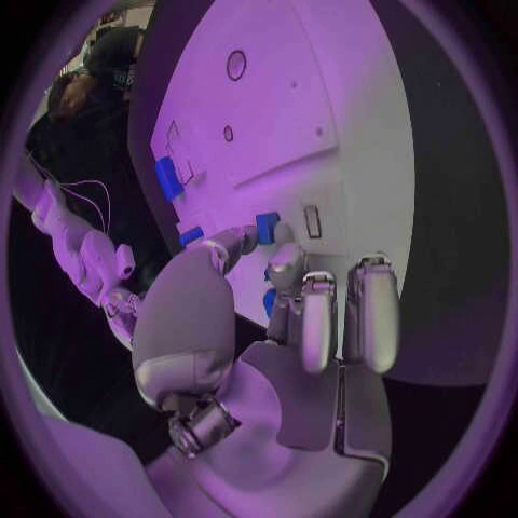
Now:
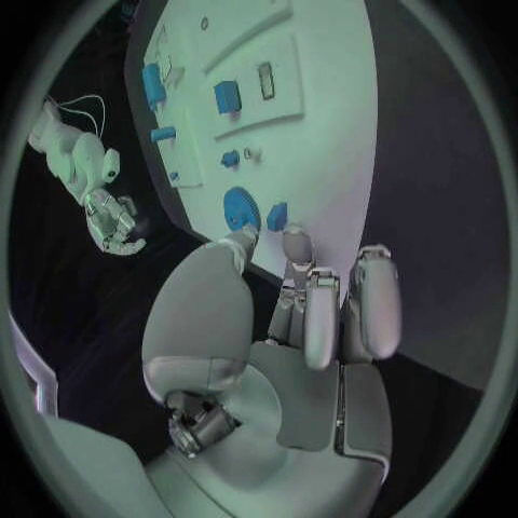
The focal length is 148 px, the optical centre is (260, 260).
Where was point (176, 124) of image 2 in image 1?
[202, 225]
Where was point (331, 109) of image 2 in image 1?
[377, 239]
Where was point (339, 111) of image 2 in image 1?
[384, 240]
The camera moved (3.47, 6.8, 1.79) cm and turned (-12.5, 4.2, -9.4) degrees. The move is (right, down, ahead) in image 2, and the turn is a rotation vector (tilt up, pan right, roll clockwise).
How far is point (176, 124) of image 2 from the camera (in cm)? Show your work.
In image 1: (202, 225)
Lens distortion: too large to triangulate
Depth by eye ≈ 17.2 cm
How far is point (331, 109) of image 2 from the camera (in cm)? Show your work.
In image 1: (377, 239)
Lens distortion: too large to triangulate
Depth by eye ≈ 7.8 cm
